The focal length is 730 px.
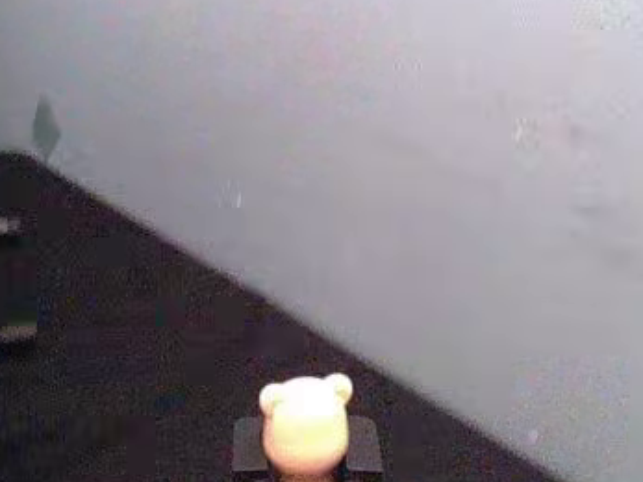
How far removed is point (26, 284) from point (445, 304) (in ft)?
1.191

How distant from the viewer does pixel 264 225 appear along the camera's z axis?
61.9cm

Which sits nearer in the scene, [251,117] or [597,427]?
[597,427]

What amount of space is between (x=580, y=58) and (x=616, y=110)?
0.109ft

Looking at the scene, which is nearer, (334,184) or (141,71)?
(334,184)

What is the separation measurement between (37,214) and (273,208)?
29.2cm

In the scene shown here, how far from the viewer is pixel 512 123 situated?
1.426ft

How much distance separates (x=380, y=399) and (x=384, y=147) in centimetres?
18.0

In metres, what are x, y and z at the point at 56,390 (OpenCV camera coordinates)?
(-0.188, 0.106, 0.511)

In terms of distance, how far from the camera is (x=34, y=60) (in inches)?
31.53

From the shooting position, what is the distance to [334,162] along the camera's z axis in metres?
0.541

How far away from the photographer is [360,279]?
1.843 feet

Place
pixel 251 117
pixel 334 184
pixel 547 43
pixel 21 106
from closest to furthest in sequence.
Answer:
pixel 547 43
pixel 334 184
pixel 251 117
pixel 21 106

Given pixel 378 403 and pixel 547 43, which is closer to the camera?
pixel 547 43

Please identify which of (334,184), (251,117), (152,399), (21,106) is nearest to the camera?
(152,399)

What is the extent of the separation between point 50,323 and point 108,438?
14.6cm

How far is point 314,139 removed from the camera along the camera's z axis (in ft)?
1.799

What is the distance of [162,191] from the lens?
707mm

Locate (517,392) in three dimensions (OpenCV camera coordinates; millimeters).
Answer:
(129, 100, 497)

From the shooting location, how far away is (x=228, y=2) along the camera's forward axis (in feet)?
1.843

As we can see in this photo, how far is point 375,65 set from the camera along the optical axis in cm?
48.8

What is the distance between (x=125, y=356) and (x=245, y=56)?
0.251m

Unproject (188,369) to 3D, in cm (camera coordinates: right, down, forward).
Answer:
(-10.0, 9.6, 54.2)
